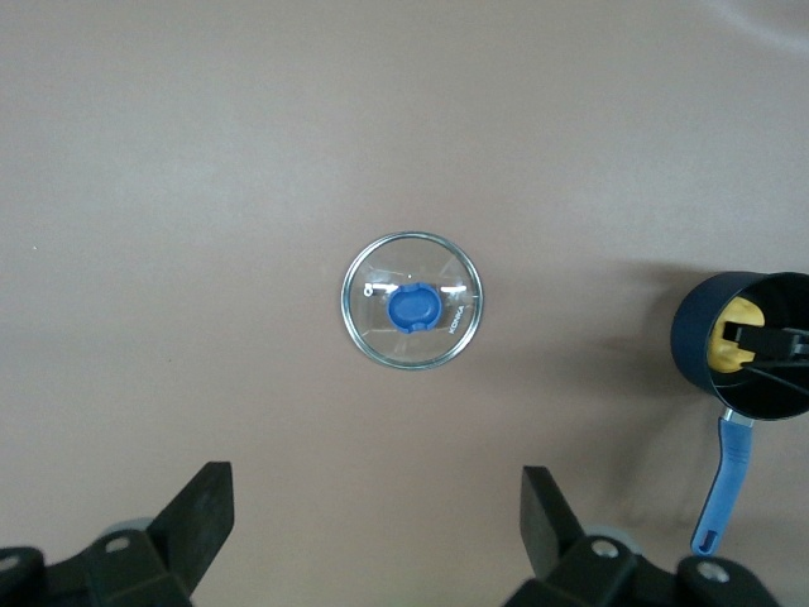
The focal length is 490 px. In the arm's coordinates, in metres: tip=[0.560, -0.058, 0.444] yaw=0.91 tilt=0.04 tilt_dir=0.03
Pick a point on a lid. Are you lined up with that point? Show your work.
Lid: at (411, 287)
Going straight down, the gripper lands at: (391, 321)
Error right in the picture ≈ 0.024 m
Error up in the picture ≈ 0.039 m
Picture right, in the arm's axes = (cos(yaw), sin(yaw)) = (cos(0.91), sin(0.91)) = (0.614, 0.790)
Picture up, in the arm's axes = (-sin(yaw), cos(yaw)) = (-0.790, 0.614)
Move = error right · picture right + error up · picture up = 0.024 · (0.614, 0.790) + 0.039 · (-0.790, 0.614) = (-0.016, 0.043) m
Target = tip + move = (0.560, -0.058) + (-0.016, 0.043) = (0.544, -0.015) m
Distance to move = √((-0.016)² + 0.043²) = 0.046 m
Lined up (within 0.02 m)? 0.046 ≥ 0.02, so no
